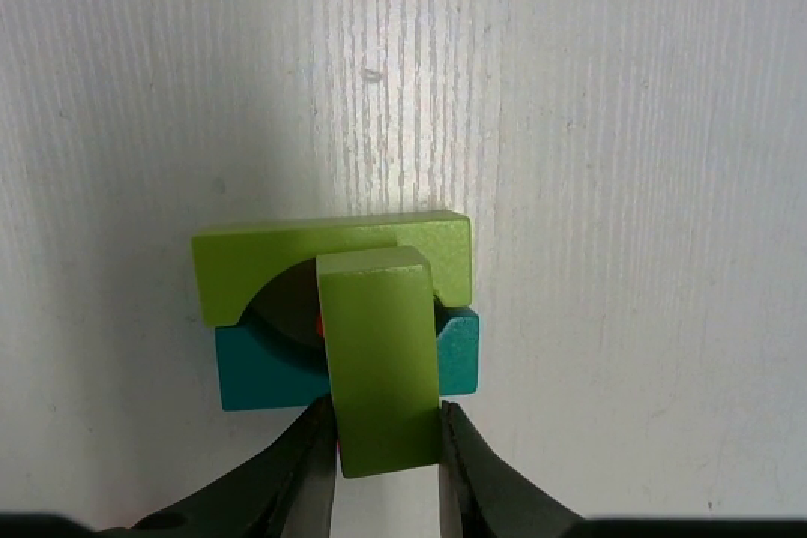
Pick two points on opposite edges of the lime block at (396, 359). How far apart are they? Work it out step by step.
True size ≈ 2.5 cm
Opposite edges: (328, 367), (437, 355)
Size in pixels = √((437 - 328)² + (367 - 355)²) = 110 px
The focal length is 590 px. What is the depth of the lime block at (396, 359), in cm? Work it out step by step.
Distance from the camera = focal length × true size / size in pixels = 590 × 2.5 / 110 = 13.4 cm
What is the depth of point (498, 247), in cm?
19.3
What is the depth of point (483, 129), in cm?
18.1
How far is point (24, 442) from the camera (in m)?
0.184
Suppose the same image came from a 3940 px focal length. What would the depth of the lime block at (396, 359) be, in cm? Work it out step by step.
Distance from the camera = focal length × true size / size in pixels = 3940 × 2.5 / 110 = 89.5 cm
